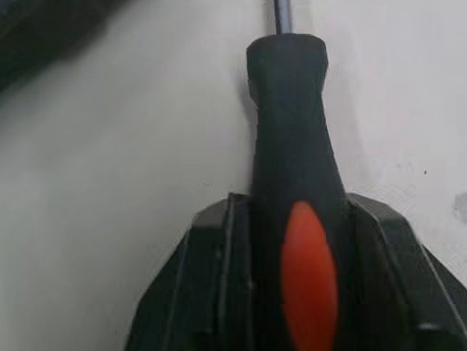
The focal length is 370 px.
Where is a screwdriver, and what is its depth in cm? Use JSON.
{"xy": [302, 249], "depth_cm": 7.6}
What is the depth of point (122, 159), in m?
0.108
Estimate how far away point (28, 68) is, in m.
0.113
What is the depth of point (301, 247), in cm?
7.6
